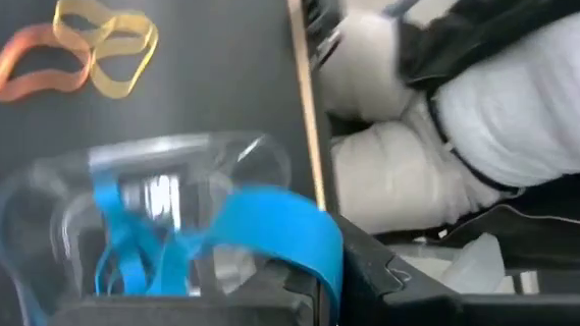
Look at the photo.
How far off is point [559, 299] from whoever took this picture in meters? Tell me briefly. 0.035 meters, roughly.
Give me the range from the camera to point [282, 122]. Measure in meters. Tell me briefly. Roughly 0.365 meters.
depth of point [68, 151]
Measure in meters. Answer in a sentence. The camera is 0.271 meters from point [68, 151].
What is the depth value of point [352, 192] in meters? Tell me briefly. Estimated at 0.634 meters.
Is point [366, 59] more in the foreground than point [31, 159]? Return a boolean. False
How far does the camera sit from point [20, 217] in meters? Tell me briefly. Roughly 0.251 meters.
